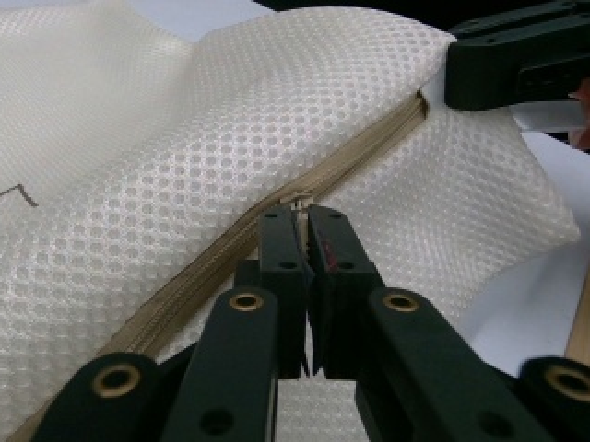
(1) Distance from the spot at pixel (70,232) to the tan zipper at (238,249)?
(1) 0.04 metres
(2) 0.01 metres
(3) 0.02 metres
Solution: 1
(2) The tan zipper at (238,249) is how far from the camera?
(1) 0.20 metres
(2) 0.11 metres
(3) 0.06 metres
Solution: 2
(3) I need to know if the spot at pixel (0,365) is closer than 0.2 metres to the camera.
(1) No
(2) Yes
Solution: 2
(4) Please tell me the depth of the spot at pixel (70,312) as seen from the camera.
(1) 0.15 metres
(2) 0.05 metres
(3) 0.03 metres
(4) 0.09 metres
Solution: 4
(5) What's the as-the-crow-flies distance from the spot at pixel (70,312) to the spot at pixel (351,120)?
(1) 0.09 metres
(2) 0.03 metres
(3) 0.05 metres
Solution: 1
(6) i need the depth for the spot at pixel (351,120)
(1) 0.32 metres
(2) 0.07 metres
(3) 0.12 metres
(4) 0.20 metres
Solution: 3
